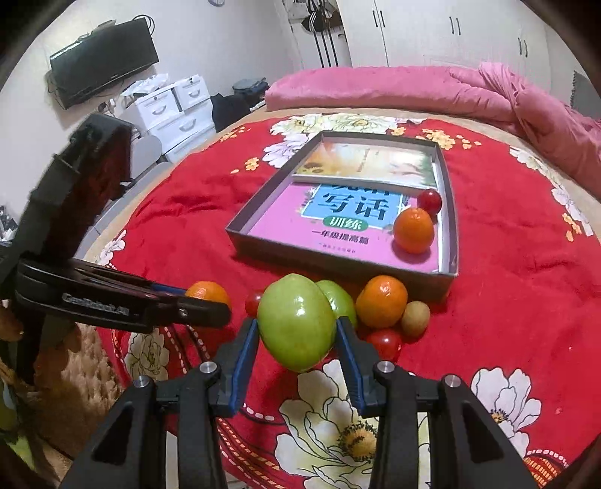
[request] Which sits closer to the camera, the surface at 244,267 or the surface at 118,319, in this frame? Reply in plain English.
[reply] The surface at 118,319 is closest.
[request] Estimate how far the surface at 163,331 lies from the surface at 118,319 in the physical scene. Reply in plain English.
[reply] Roughly 0.150 m in a straight line.
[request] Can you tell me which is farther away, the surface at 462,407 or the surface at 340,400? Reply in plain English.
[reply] The farther one is the surface at 340,400.
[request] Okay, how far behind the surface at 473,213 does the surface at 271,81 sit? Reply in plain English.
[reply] Roughly 1.997 m farther from the camera.
